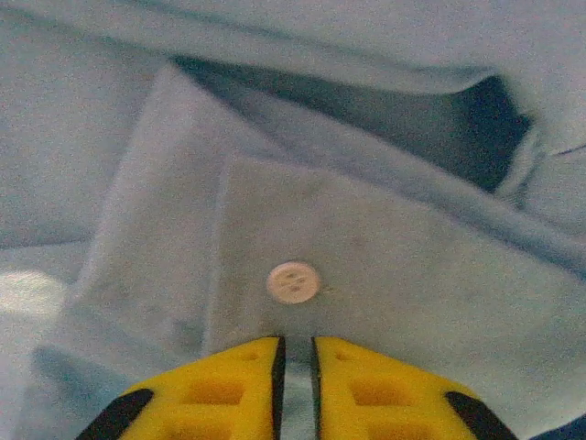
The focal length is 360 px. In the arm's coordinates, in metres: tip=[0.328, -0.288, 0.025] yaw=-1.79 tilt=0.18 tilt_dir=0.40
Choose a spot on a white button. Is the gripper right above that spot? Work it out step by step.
White button: at (293, 282)
Spot straight below the gripper: (297, 332)
Error right in the image ~ 0.001 m
Error up in the image ~ 0.023 m
Image right, in the arm's axes = (cos(yaw), sin(yaw)) = (cos(-1.79), sin(-1.79)) = (-0.217, -0.976)
Image up, in the arm's axes = (-sin(yaw), cos(yaw)) = (0.976, -0.217)
Move = error right * image right + error up * image up = 0.001 * (-0.217, -0.976) + 0.023 * (0.976, -0.217) = (0.022, -0.006) m
Goal = tip + move = (0.328, -0.288) + (0.022, -0.006) = (0.350, -0.294) m
Distance to move = sqrt(0.022**2 + (-0.006)**2) = 0.023 m
Lined up (within 0.02 m)? 0.023 >= 0.02, so no
